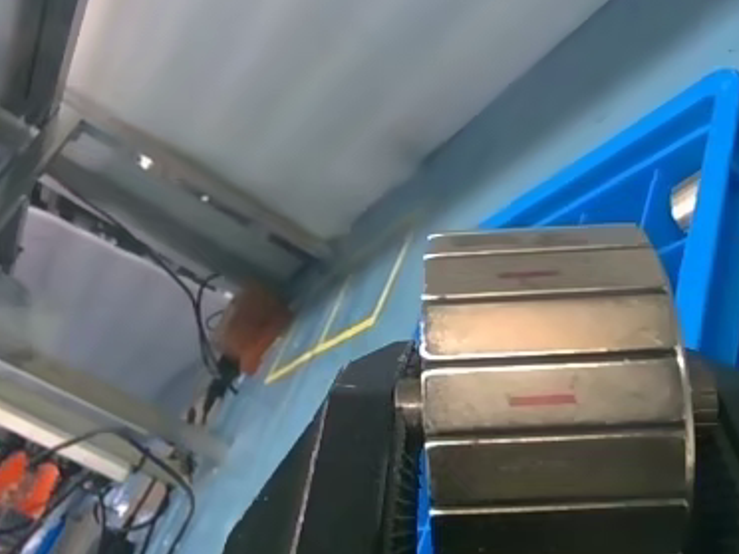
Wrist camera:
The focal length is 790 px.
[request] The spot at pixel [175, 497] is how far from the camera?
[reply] 108.1 centimetres
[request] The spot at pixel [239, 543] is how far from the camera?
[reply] 6.6 centimetres
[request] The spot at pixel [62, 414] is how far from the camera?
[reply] 100.2 centimetres
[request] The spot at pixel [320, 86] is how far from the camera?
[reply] 92.1 centimetres
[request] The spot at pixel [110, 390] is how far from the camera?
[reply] 97.8 centimetres
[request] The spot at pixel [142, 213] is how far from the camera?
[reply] 118.8 centimetres
